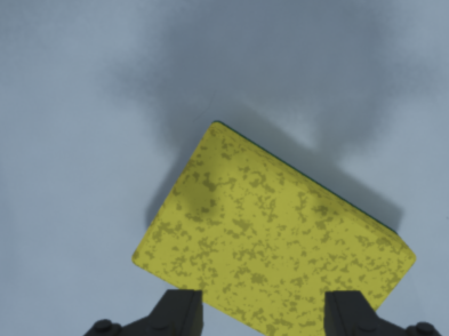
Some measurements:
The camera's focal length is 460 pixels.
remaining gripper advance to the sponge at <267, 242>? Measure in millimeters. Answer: around 49 millimeters
